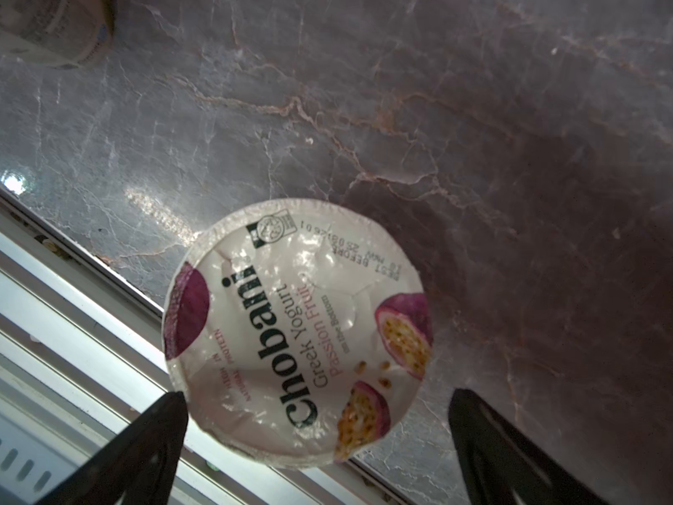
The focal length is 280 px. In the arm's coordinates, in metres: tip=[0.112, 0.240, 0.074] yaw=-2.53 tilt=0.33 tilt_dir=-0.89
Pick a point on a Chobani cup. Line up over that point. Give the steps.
Chobani cup: pixel (295, 333)
Going straight down, the gripper lands at: (315, 409)
Error right in the image ~ -0.006 m
Error up in the image ~ 0.026 m
Image right, in the arm's axes = (cos(yaw), sin(yaw)) = (cos(-2.53), sin(-2.53)) = (-0.819, -0.574)
Image up, in the arm's axes = (-sin(yaw), cos(yaw)) = (0.574, -0.819)
Move = error right * image right + error up * image up = -0.006 * (-0.819, -0.574) + 0.026 * (0.574, -0.819) = (0.020, -0.018) m
Target = tip + move = (0.112, 0.240) + (0.020, -0.018) = (0.132, 0.222) m
Length of the move = sqrt(0.020**2 + (-0.018)**2) = 0.027 m
Already lined up (within 0.02 m)? 0.027 >= 0.02, so no
